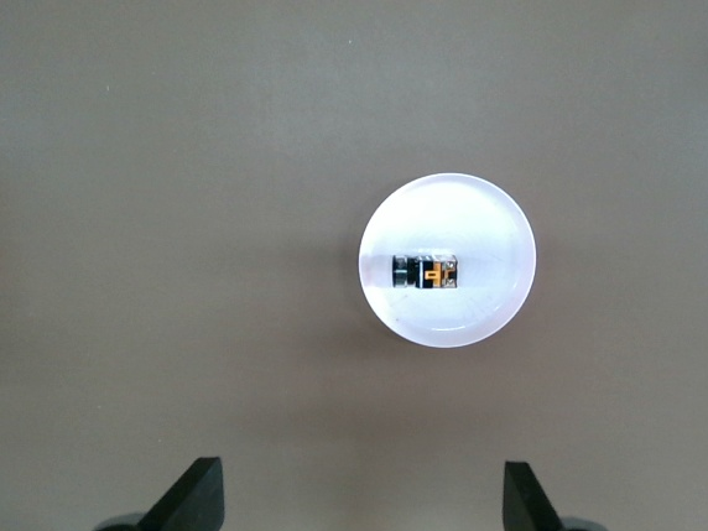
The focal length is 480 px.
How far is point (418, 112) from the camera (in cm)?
47.4
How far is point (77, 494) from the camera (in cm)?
57.9
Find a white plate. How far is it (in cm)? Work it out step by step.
Position in the image: (458, 215)
Edge pixels: (359, 260), (535, 260)
Span in pixels = 535 − 359 = 176 px
Real span ≈ 18.4 cm
Distance = focal length × real span ÷ span in pixels = 480 × 18.4 ÷ 176 = 50.2 cm
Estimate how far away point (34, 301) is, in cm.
51.5
